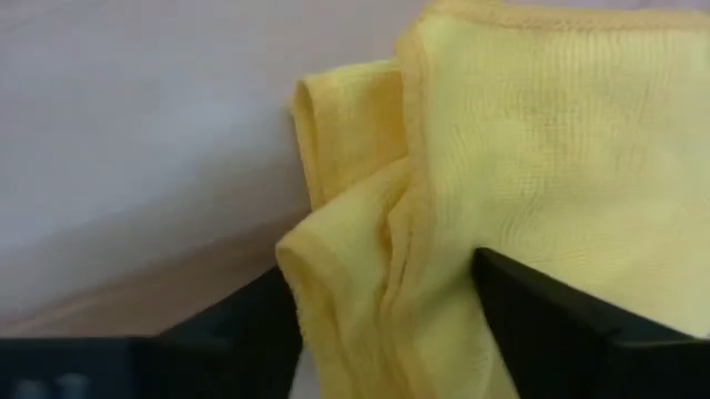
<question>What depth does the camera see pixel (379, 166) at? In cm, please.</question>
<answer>approx. 10.2 centimeters</answer>
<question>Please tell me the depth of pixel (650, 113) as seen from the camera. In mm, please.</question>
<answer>approx. 130 millimeters</answer>
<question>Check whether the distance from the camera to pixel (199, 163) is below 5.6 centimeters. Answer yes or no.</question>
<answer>no</answer>
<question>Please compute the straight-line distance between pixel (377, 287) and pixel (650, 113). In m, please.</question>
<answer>approx. 0.120 meters</answer>
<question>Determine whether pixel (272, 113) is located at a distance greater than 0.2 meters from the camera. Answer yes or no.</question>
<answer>no</answer>
